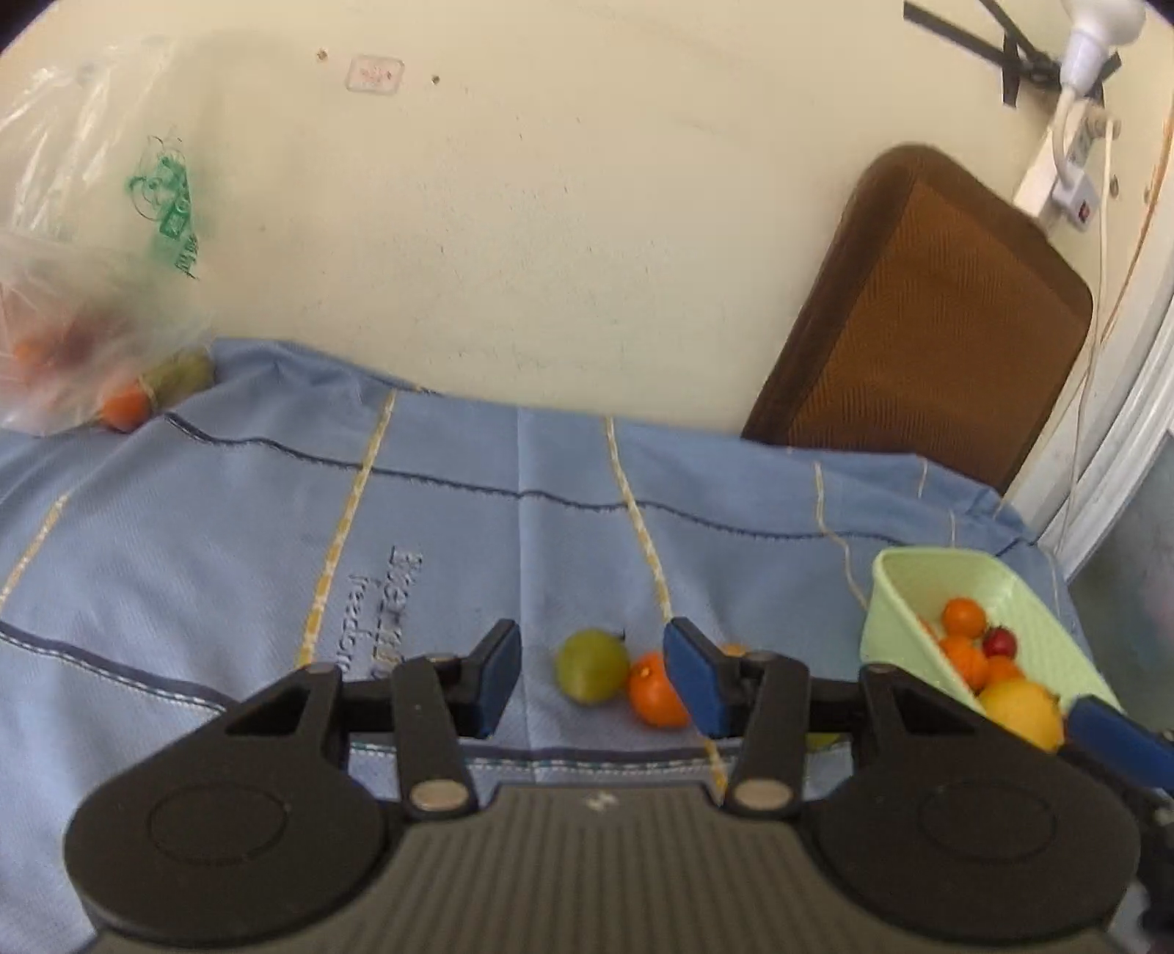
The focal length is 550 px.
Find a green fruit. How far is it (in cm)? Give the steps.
Pixel: (593, 660)
Opposite edges: (555, 667), (629, 667)
Apparent span = 629 − 555 = 74 px
Real span ≈ 2.7 cm
Depth = focal length × real span ÷ apparent span = 550 × 2.7 ÷ 74 = 20.1 cm
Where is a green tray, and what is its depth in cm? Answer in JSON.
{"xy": [915, 581], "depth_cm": 29.1}
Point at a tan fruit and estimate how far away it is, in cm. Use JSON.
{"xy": [1021, 707], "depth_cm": 18.8}
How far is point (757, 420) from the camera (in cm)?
41.3
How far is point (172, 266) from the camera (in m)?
0.245
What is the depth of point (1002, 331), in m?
0.377
